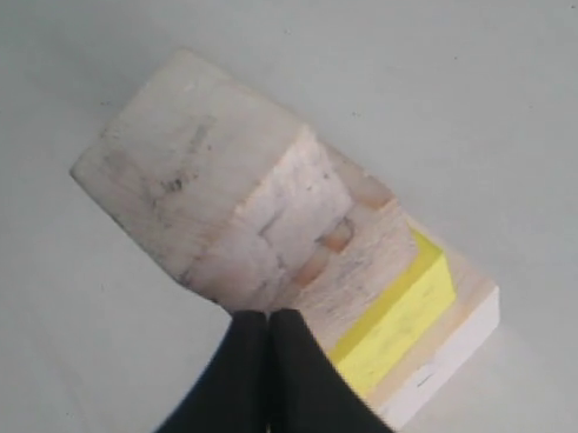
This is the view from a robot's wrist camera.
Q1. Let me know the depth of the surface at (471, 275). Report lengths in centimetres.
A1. It's roughly 23.4 centimetres from the lens.

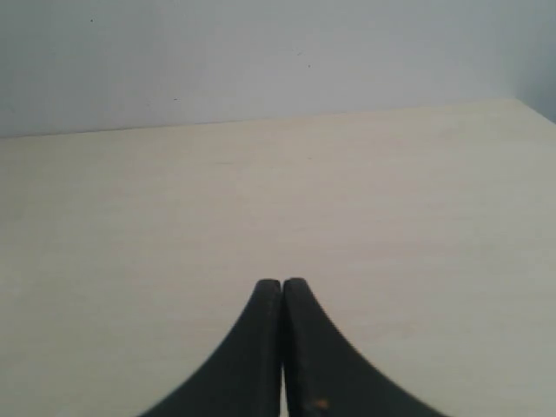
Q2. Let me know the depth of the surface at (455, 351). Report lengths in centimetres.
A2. It's roughly 31.1 centimetres from the lens.

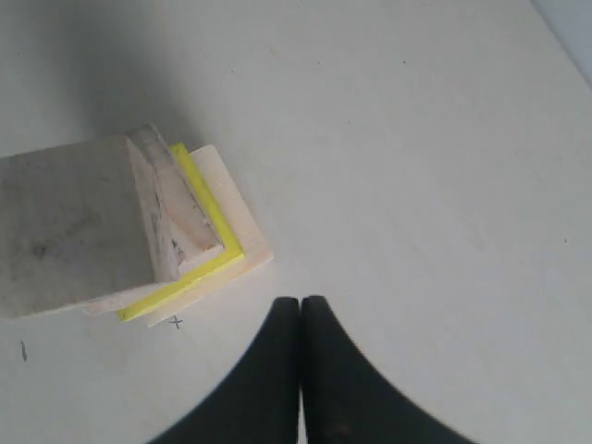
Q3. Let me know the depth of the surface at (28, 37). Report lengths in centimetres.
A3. It's roughly 34.8 centimetres from the lens.

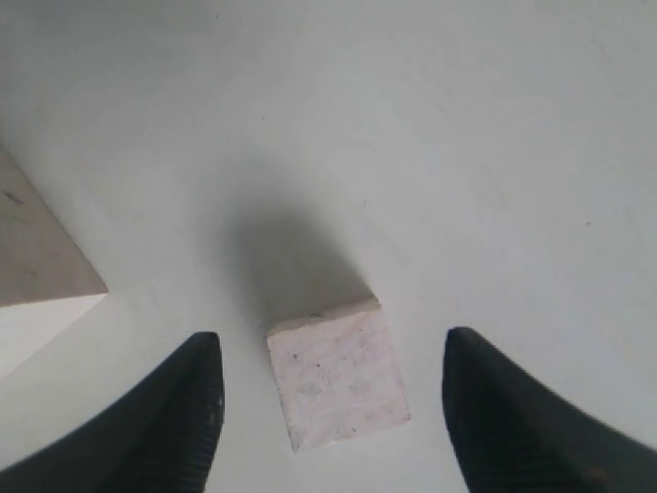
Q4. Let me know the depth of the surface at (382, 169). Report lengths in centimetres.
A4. It's roughly 20.7 centimetres from the lens.

